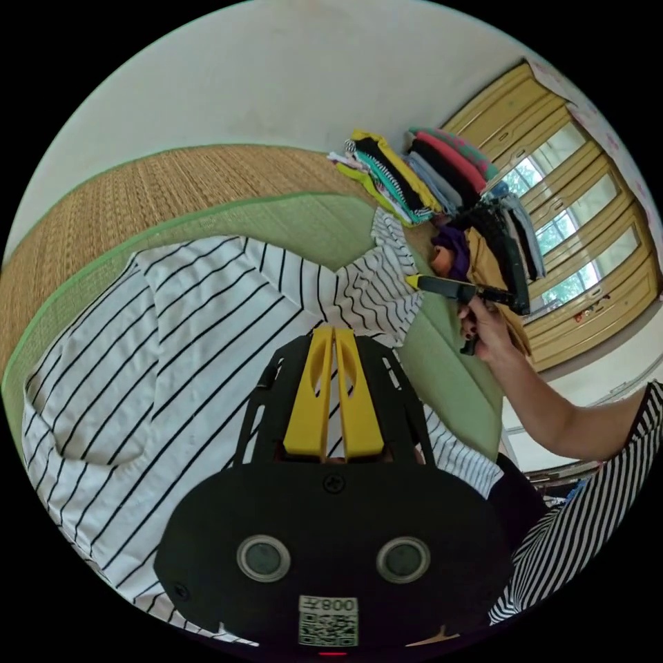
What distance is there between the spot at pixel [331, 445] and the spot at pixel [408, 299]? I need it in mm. 314 millimeters.
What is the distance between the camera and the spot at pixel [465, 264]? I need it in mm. 474 millimeters.
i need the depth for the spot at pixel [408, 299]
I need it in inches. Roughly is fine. 15 inches.
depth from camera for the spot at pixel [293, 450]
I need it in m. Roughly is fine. 0.06 meters.
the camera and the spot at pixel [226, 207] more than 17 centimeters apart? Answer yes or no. Yes.
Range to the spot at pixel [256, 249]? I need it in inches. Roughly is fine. 9 inches.
